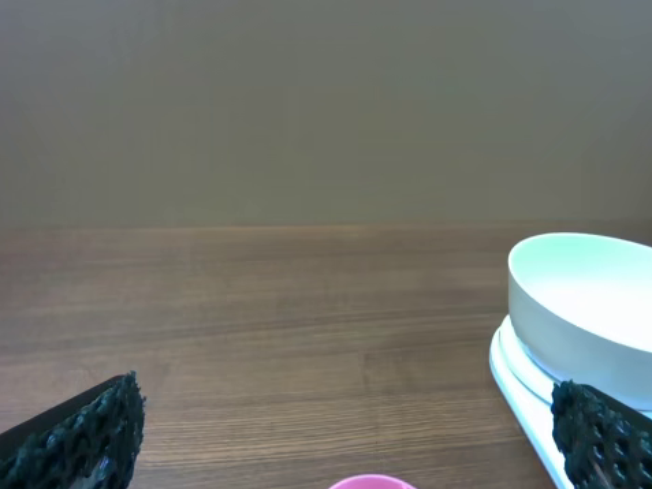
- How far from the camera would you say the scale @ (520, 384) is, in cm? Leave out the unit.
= 32.1
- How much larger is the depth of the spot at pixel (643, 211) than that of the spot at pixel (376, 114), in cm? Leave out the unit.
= 10.2
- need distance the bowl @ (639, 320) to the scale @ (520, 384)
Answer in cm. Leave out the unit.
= 12.5
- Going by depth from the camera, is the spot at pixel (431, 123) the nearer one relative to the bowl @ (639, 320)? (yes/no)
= No.
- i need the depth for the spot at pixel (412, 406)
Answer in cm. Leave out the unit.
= 33.4
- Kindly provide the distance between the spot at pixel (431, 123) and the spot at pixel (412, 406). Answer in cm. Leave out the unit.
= 38.5
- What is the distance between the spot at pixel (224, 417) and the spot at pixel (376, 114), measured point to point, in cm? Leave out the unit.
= 40.7
